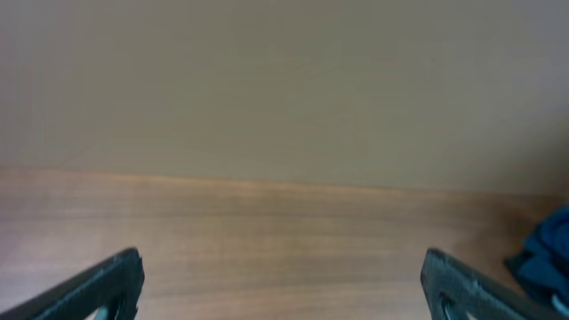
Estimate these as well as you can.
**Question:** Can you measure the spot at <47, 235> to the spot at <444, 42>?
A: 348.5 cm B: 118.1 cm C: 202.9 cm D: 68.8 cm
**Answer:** D

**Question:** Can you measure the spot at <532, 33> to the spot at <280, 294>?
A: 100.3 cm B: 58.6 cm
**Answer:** B

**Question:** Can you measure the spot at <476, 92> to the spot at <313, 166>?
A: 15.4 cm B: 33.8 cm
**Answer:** B

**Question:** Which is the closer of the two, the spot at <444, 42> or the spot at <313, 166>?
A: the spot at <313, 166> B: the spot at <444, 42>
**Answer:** B

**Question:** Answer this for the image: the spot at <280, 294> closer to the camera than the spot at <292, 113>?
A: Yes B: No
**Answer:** A

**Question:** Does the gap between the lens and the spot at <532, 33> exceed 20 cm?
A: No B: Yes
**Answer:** B

